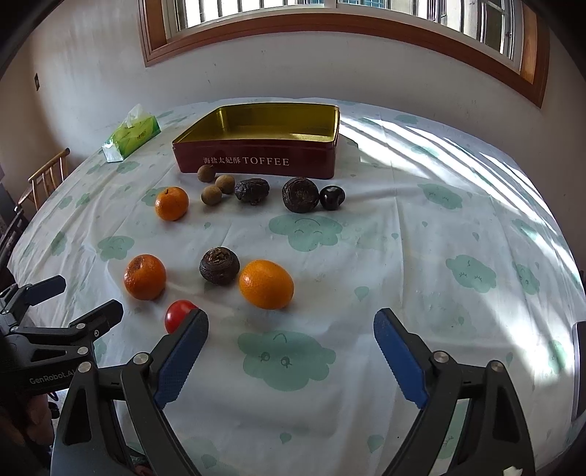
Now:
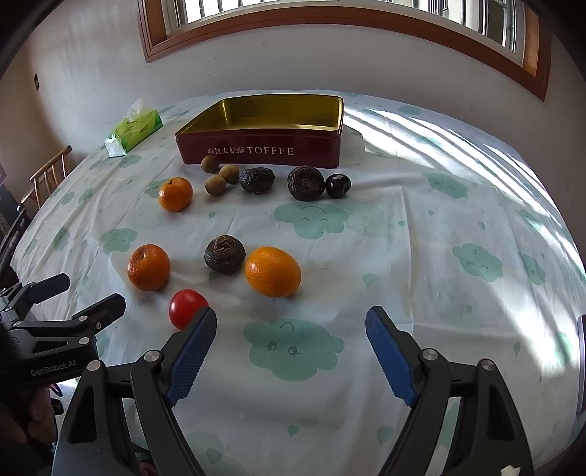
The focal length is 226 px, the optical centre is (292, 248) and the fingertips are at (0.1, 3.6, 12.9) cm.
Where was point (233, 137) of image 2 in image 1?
[229, 146]
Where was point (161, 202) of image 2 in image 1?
[157, 211]
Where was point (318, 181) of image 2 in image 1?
[312, 194]
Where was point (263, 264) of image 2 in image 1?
[257, 277]
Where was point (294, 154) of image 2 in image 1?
[289, 165]
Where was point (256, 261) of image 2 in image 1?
[250, 275]
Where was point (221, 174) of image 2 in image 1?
[217, 184]
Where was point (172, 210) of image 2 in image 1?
[169, 219]
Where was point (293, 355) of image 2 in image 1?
[285, 366]
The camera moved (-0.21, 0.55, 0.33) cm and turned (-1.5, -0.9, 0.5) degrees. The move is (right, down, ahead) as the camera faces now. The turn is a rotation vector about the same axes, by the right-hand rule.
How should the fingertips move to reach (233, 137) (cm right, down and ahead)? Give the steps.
In image 1: (229, 146)
Lens distortion: too large to triangulate
Estimated depth ~ 25.4 cm
Right of the camera ~ -7.4 cm
Down from the camera ~ -14.1 cm
From the fingertips = (right, down, depth) - fingertips = (-7.4, -14.1, 25.4) - (0.1, 3.6, 12.9) = (-7.5, -17.7, 12.5) cm
If I closed now, would that point be between the fingertips? no
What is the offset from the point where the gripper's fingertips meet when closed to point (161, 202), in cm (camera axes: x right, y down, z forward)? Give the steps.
In image 1: (157, 211)
Lens distortion: too large to triangulate
Estimated depth ~ 22.0 cm
Right of the camera ~ -14.7 cm
Down from the camera ~ -5.1 cm
From the fingertips = (right, down, depth) - fingertips = (-14.7, -5.1, 22.0) - (0.1, 3.6, 12.9) = (-14.8, -8.7, 9.1) cm
If I closed now, would that point be between the fingertips? no
